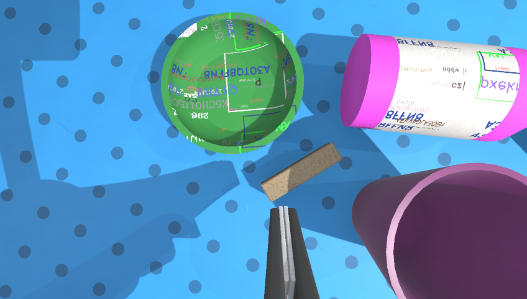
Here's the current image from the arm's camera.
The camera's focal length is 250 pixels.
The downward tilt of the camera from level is 86°.
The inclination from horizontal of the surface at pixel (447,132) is 76°.
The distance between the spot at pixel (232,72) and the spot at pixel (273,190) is 0.094 m.
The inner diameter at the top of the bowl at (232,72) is 0.086 m.
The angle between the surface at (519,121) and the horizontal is 43°.
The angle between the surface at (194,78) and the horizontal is 37°.
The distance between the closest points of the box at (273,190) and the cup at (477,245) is 0.026 m.
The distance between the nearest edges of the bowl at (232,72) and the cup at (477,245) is 0.066 m.
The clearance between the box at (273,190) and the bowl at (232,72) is 0.021 m.
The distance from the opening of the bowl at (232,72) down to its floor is 0.022 m.
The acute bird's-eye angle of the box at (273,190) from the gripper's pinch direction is 31°.
